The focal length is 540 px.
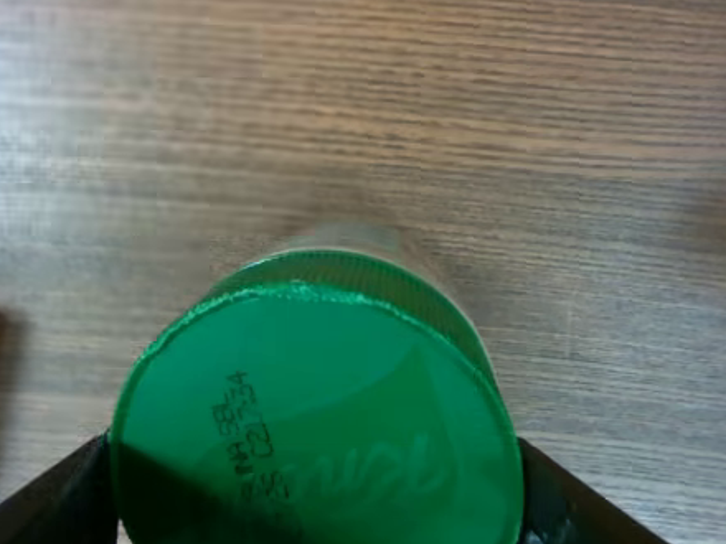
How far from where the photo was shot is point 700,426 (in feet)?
0.612

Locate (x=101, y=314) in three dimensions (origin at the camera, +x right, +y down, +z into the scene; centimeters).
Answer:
(-8.2, 1.3, 16.1)

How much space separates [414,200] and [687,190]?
0.282 ft

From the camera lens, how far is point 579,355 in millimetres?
179

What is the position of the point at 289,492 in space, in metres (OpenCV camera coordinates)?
(-0.012, 0.035, 0.084)

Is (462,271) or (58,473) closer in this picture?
(58,473)

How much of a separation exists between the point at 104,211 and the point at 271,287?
0.346 feet

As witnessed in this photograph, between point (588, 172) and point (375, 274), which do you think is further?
point (588, 172)

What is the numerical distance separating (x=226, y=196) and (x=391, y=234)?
5.2 cm

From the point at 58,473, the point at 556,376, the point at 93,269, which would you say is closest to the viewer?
the point at 58,473

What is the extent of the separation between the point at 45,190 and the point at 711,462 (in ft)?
0.762

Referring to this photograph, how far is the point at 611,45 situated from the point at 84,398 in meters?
0.197

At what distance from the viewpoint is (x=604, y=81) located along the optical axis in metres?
0.170

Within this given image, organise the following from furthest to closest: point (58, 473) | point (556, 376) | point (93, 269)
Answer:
1. point (556, 376)
2. point (93, 269)
3. point (58, 473)

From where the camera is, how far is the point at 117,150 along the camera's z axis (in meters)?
0.156

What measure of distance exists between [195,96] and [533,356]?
5.26 inches

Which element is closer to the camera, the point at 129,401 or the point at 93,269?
the point at 129,401

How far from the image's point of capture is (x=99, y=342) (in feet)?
0.530

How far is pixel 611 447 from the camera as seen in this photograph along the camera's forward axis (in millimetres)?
184

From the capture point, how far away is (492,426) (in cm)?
8.2

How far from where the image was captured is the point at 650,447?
18.6 centimetres

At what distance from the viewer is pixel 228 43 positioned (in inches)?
6.15

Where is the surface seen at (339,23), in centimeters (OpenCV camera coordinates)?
(-0.7, -7.4, 15.9)
